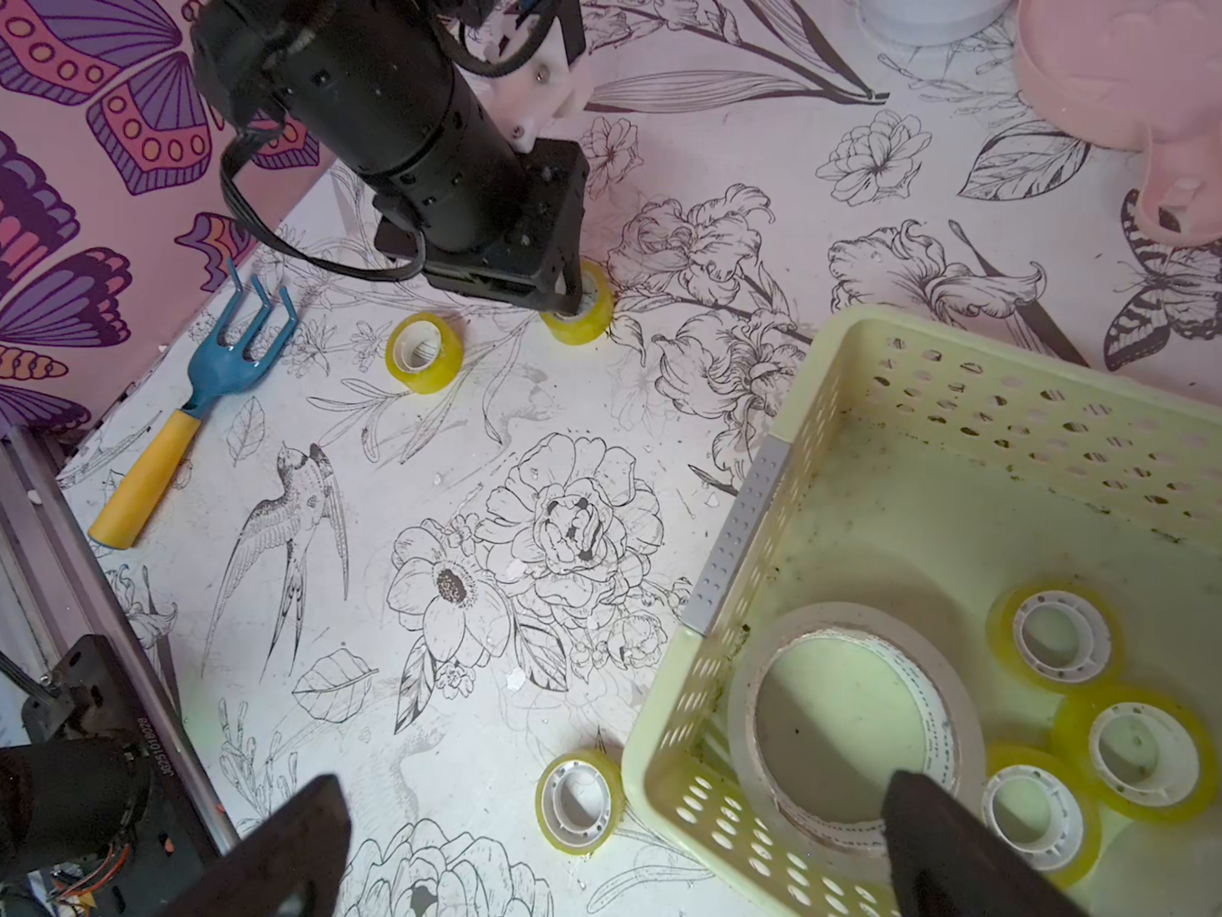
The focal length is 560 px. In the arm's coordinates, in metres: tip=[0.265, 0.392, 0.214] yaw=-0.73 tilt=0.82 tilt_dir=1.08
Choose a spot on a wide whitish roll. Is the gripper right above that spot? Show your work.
Wide whitish roll: at (854, 657)
Going straight down, the gripper lands at: (718, 734)
Offset right in the image ≈ 0.067 m
Offset up in the image ≈ 0.035 m
Image right, in the arm's axes = (cos(yaw), sin(yaw)) = (cos(-0.73), sin(-0.73)) = (0.745, -0.667)
Image up, in the arm's axes = (-sin(yaw), cos(yaw)) = (0.667, 0.745)
Move = offset right × image right + offset up × image up = 0.067 × (0.745, -0.667) + 0.035 × (0.667, 0.745) = (0.073, -0.019) m
Target = tip + move = (0.265, 0.392) + (0.073, -0.019) = (0.338, 0.373) m
Distance to move = √(0.073² + (-0.019)²) = 0.075 m
Lined up (within 0.02 m)? 0.075 ≥ 0.02, so no
